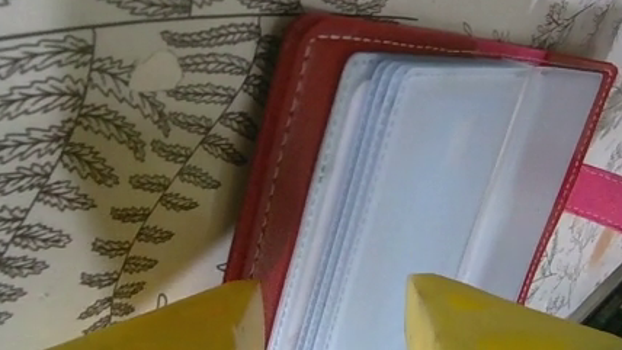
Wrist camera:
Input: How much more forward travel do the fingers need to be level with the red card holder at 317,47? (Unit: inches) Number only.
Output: 0.5
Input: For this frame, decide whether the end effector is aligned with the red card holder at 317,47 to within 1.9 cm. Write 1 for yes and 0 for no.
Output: 0
